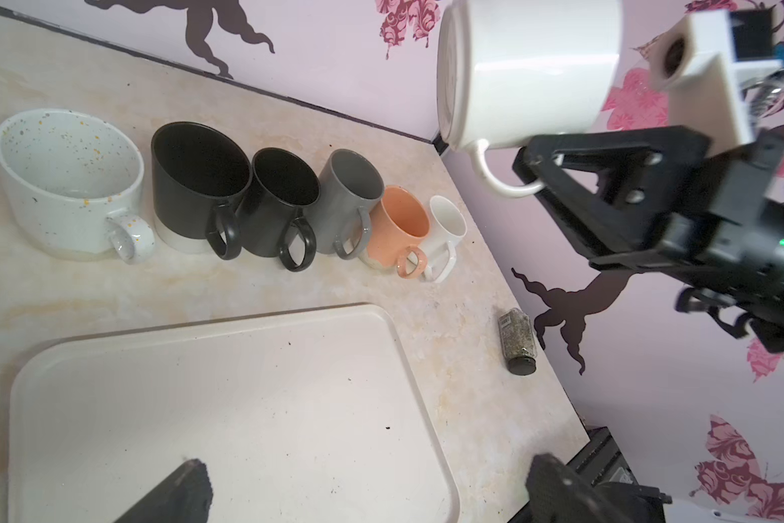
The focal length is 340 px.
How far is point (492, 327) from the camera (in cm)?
63.1
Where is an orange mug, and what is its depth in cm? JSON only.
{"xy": [390, 236], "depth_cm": 46.2}
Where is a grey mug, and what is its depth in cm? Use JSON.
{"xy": [333, 221], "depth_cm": 43.3}
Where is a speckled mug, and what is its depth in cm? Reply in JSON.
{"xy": [71, 165], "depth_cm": 31.4}
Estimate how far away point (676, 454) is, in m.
0.60
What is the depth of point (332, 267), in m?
0.48
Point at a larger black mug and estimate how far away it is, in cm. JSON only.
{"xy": [202, 167], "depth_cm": 36.2}
